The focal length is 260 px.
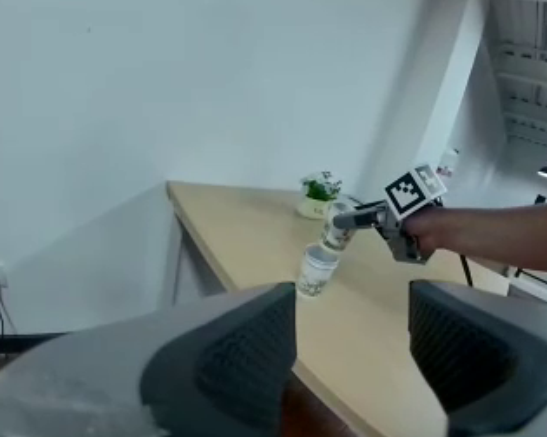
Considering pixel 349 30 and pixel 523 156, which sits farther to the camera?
pixel 523 156

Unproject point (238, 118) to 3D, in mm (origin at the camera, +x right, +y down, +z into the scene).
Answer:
(-139, -360, 935)

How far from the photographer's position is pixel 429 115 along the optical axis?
4.278 feet

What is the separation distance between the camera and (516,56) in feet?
6.05

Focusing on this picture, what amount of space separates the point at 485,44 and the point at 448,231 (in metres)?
3.14

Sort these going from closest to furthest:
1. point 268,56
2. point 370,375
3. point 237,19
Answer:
point 370,375 → point 237,19 → point 268,56

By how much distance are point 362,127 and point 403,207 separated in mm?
1114

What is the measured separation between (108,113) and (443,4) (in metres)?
1.99

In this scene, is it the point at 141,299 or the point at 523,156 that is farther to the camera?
the point at 523,156

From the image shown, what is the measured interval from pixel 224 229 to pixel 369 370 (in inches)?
19.07

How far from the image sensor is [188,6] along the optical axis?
633mm

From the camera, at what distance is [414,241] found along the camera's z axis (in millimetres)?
407

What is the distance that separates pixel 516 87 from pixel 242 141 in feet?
13.79

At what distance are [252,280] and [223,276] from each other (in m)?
0.06

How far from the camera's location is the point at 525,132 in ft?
9.58

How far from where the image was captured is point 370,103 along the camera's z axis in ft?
4.21

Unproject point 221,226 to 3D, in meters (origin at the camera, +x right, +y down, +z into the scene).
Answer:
(-0.142, 0.023, 0.747)

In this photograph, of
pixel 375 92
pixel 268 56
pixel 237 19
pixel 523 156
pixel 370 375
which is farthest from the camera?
pixel 523 156

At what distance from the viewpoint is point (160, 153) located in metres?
0.85

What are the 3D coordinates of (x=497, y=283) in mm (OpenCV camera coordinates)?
(903, 335, 872)

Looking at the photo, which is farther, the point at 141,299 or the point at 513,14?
the point at 513,14

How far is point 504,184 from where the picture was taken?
3.32m

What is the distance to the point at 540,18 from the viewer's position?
113.4cm
